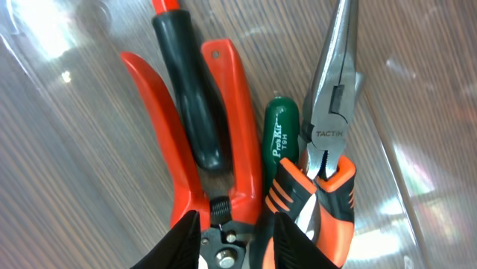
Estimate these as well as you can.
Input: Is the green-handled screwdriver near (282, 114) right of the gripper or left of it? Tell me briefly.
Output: Should be right.
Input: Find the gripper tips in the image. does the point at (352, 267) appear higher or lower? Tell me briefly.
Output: The point at (352, 267) is lower in the image.
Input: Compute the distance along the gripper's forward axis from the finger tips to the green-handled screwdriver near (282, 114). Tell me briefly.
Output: 3.4 cm forward.
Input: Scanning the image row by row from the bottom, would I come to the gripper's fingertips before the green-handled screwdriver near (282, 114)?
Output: Yes.
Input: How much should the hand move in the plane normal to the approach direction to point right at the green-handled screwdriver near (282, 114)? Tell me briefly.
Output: It's 2.1 cm right and 3.2 cm up.
